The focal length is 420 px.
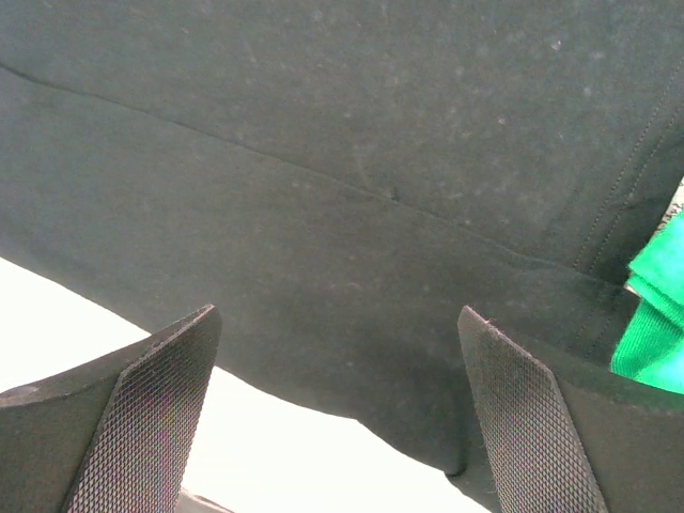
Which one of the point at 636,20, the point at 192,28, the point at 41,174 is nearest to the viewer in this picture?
the point at 636,20

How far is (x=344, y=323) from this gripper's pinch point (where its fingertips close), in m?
0.055

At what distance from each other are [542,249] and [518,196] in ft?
0.080

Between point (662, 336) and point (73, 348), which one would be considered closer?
point (662, 336)

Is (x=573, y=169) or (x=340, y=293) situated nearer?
(x=573, y=169)

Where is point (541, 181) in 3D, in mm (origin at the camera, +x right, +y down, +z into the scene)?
(81, -33, 170)

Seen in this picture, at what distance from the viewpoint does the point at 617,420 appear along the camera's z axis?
0.063 metres

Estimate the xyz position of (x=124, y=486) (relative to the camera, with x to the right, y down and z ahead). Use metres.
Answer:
(-0.045, 0.046, 0.085)

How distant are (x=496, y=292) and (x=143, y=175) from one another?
0.184 meters

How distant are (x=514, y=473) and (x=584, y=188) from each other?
0.118 m

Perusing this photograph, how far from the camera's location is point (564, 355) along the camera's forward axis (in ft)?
0.322

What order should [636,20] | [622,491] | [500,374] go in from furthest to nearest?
1. [636,20]
2. [500,374]
3. [622,491]

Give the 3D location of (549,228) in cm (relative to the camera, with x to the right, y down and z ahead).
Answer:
(8.6, -1.4, 17.3)

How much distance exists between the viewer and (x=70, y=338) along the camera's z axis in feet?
0.819

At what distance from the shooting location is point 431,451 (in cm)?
20.3

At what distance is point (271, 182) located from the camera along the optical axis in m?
0.200

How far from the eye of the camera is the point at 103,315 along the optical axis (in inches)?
9.46

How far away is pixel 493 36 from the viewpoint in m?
0.166

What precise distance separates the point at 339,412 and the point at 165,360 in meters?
0.128

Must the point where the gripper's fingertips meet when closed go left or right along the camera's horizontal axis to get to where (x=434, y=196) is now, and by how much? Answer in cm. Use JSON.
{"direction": "right", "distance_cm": 4.1}

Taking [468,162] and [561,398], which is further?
[468,162]

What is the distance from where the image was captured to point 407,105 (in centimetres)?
17.9

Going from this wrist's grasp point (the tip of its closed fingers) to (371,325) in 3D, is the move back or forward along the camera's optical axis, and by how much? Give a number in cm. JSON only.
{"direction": "forward", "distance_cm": 5.0}

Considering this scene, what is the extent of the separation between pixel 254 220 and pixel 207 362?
8.8 cm

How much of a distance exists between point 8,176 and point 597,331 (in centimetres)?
31.7

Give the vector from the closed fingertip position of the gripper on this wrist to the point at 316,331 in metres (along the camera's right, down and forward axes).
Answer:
(-0.011, 0.016, 0.058)

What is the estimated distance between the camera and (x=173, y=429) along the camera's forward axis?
109 millimetres
